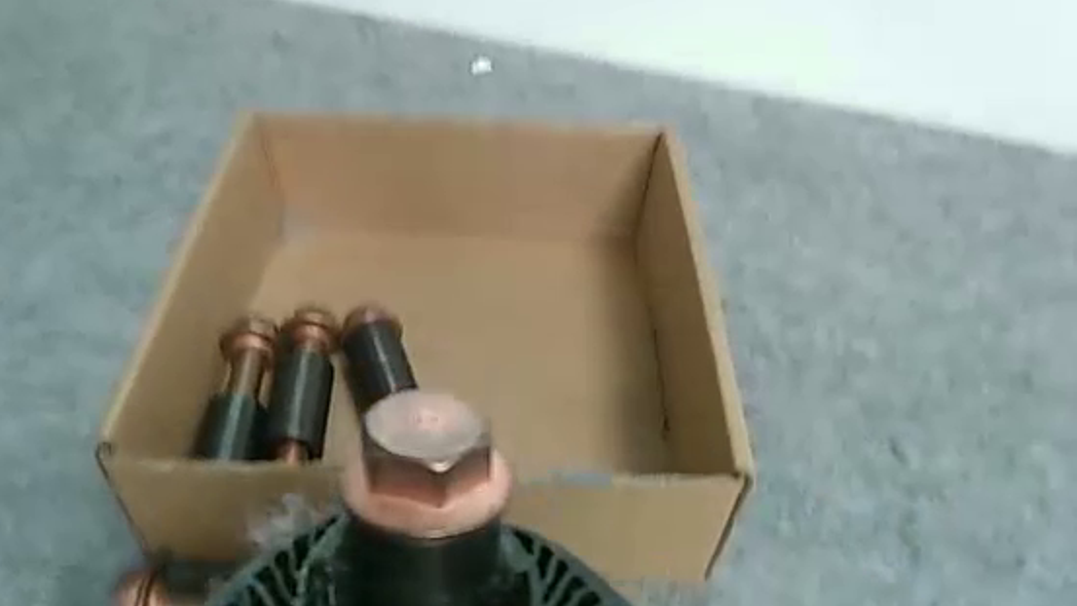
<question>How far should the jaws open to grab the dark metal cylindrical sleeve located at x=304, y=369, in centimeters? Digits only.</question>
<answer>1.8</answer>
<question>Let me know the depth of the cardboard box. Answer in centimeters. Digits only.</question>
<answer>33.6</answer>
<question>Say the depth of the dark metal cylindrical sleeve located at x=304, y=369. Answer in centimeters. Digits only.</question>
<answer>26.8</answer>
